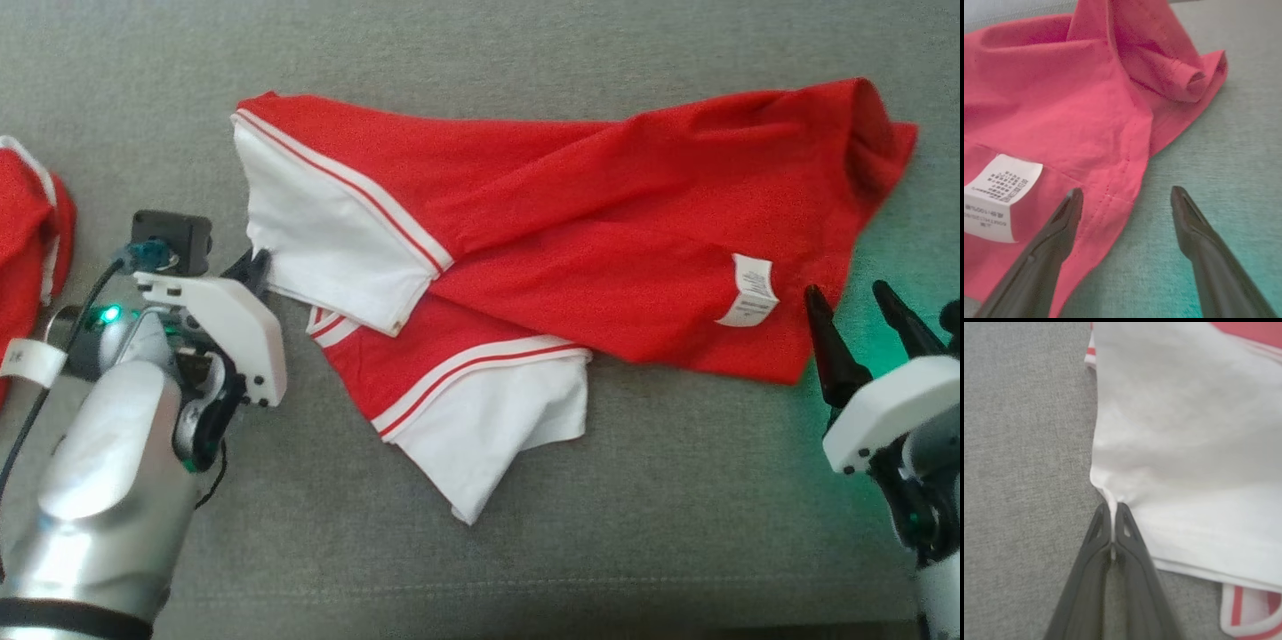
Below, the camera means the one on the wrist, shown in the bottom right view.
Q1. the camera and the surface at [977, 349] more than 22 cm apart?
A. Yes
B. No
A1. B

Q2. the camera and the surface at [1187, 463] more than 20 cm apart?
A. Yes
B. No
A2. B

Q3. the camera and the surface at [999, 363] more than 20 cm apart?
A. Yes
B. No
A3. B

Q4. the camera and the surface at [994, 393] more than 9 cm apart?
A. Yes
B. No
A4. A

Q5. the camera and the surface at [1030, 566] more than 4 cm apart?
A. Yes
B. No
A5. A

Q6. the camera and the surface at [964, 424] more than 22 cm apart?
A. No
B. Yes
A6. A

